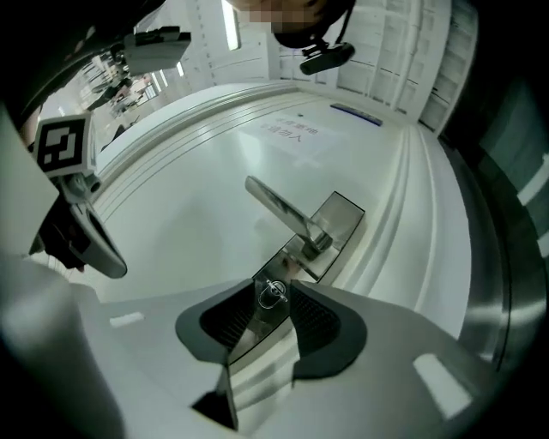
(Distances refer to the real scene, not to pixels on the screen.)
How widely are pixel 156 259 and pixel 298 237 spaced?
9.88 inches

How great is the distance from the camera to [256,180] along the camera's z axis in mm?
158

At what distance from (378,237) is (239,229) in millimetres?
213

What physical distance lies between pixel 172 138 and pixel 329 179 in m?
0.681

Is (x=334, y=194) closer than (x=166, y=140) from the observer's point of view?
Yes

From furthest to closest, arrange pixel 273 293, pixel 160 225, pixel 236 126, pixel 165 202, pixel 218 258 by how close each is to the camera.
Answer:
1. pixel 236 126
2. pixel 165 202
3. pixel 160 225
4. pixel 218 258
5. pixel 273 293

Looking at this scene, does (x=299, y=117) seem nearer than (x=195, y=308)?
No

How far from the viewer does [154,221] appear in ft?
0.734

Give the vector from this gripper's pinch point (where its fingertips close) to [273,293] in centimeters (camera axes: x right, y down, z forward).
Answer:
(0.7, 4.1, 3.8)

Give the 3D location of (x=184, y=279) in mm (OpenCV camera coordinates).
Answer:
(-137, 96, 165)

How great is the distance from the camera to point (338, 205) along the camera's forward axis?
216 mm

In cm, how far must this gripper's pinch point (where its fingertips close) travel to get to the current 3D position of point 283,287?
5.7

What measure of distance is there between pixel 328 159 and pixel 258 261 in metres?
0.287

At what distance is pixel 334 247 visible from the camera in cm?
17.4

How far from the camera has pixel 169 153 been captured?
0.380m

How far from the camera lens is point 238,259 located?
180 mm

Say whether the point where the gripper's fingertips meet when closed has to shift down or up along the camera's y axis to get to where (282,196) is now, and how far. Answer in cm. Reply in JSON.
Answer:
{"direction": "up", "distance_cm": 8.9}

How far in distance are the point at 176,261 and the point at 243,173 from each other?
217 millimetres

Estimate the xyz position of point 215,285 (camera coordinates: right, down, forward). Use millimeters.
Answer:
(-81, 97, 160)

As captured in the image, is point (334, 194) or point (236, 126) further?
point (236, 126)

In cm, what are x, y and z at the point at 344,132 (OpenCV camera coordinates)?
(25.3, -30.0, 37.9)

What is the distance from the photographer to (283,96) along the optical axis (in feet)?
2.314

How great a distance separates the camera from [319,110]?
1.688 feet

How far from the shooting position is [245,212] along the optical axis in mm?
222

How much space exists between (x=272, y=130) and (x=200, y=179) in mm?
282

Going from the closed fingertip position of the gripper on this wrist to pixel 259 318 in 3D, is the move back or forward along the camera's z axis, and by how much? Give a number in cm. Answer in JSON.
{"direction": "forward", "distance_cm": 2.3}

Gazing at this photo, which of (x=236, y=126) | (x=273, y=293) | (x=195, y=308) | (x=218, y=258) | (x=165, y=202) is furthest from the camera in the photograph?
(x=236, y=126)
